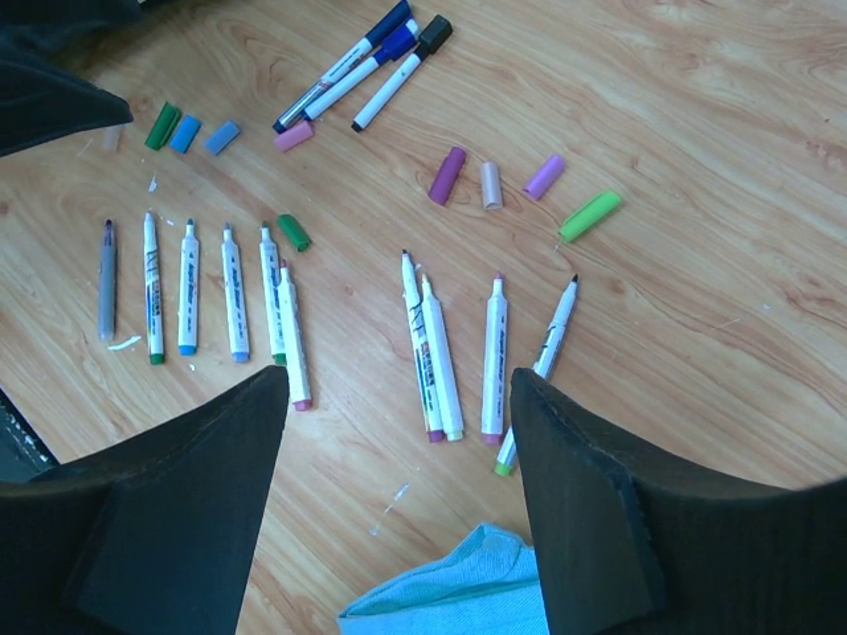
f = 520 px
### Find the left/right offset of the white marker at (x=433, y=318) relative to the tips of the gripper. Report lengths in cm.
right 1.5

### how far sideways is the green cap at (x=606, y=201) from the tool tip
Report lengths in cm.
right 12.5

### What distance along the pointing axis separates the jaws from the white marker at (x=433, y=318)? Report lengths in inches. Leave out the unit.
5.5

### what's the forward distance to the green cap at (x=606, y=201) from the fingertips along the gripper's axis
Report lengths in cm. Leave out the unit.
18.4

